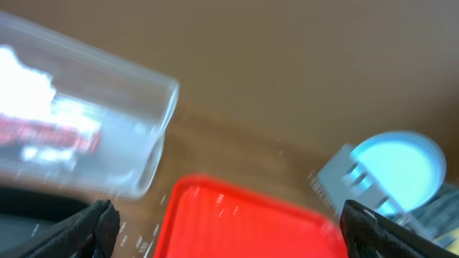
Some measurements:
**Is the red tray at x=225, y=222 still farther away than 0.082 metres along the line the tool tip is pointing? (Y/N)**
Y

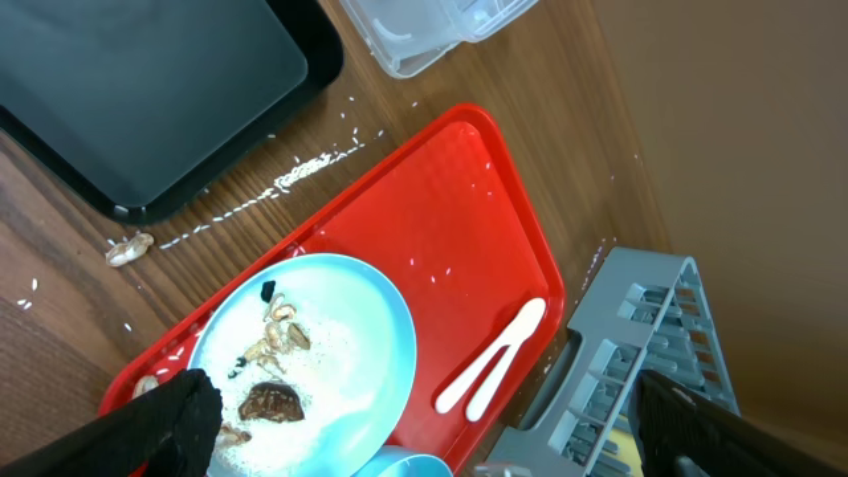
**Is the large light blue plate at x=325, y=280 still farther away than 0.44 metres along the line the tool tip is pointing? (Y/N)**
N

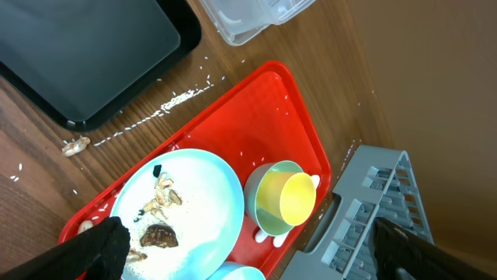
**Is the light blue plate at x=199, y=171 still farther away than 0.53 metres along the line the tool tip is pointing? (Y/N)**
N

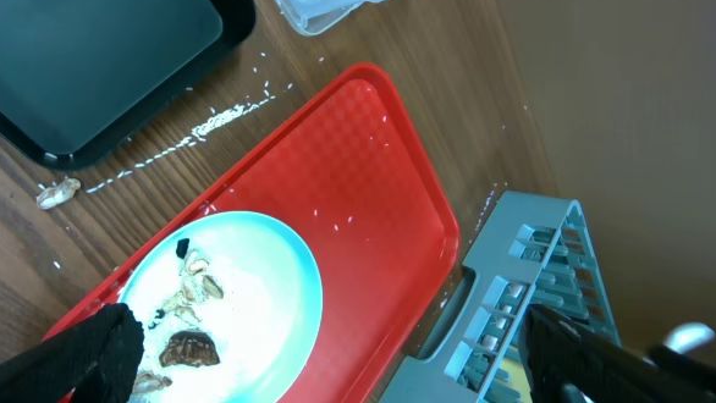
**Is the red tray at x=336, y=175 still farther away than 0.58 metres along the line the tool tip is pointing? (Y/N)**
N

